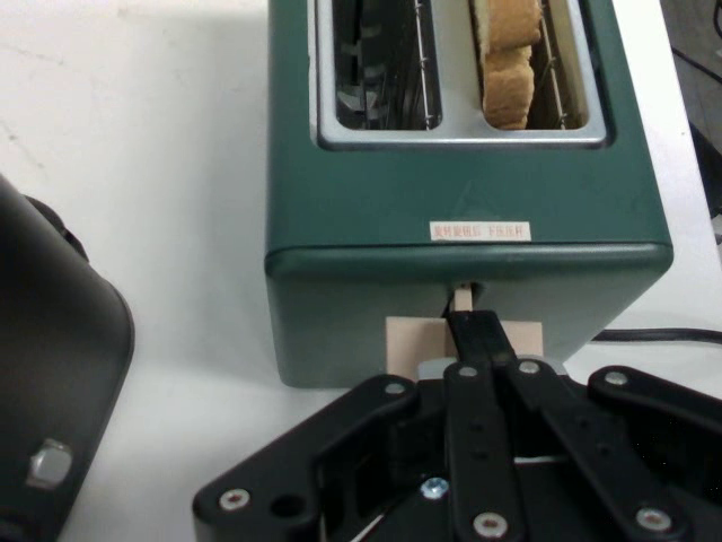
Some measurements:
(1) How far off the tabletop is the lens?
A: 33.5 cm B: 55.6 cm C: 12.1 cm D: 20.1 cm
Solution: A
